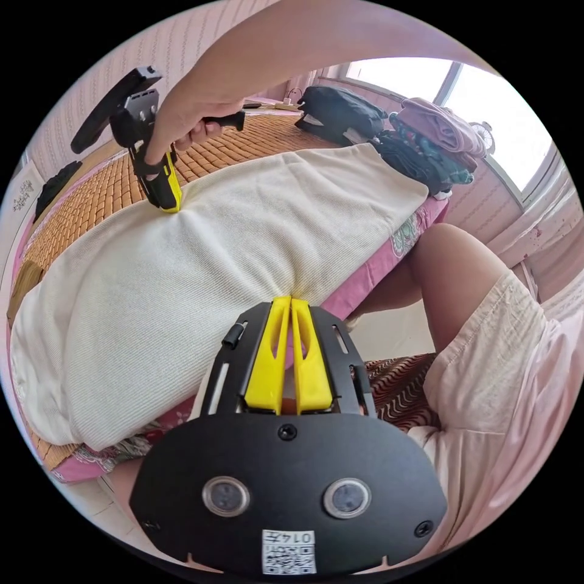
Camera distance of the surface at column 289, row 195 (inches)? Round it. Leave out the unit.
10
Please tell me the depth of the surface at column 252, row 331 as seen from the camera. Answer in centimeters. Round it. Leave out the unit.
9
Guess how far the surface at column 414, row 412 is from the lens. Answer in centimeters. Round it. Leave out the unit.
21
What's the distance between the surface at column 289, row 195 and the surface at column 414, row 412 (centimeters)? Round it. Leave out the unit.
43
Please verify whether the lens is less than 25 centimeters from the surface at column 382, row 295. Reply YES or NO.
NO
